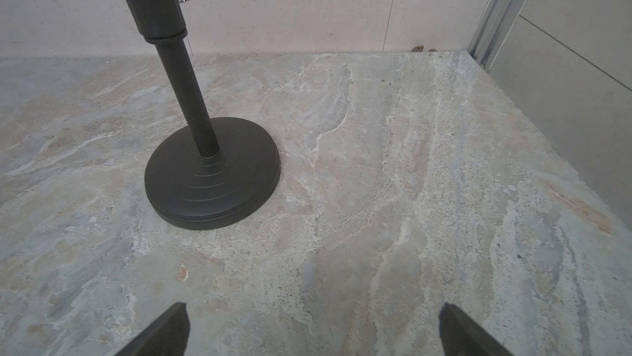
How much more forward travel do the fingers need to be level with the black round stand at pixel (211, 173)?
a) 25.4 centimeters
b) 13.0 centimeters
b
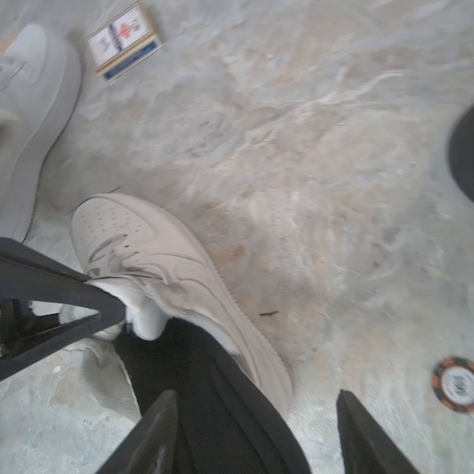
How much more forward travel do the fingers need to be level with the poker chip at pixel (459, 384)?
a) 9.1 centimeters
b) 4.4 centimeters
a
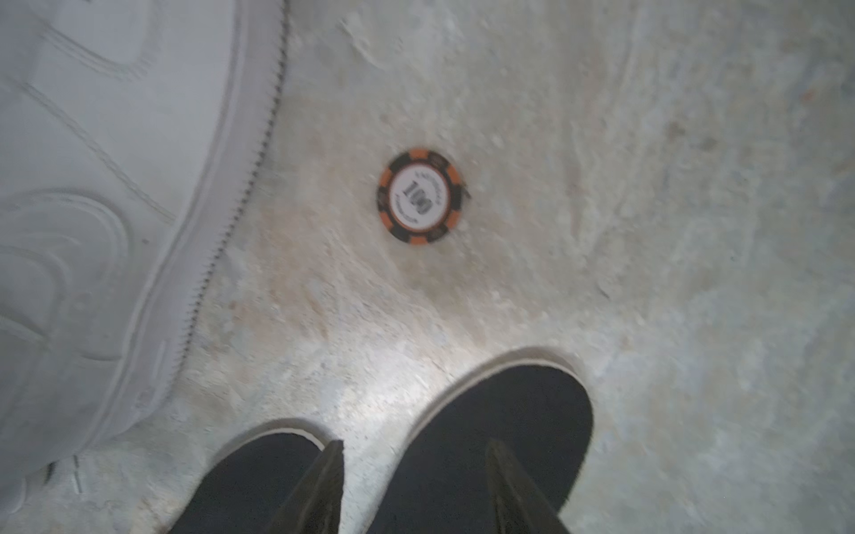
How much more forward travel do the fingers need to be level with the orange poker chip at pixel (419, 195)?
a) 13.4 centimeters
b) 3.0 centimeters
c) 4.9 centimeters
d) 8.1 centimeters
d
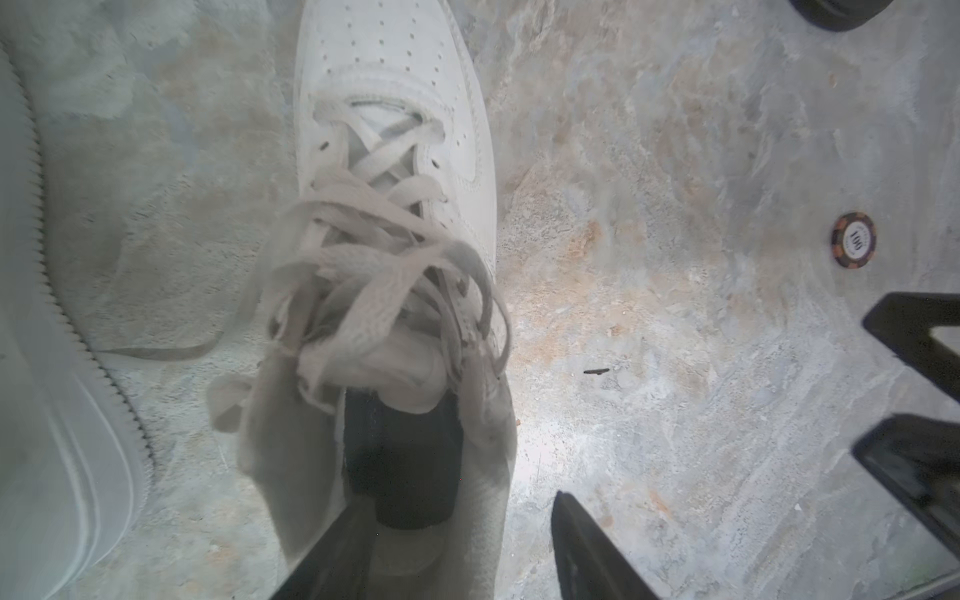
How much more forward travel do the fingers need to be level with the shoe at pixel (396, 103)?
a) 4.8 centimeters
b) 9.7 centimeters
b
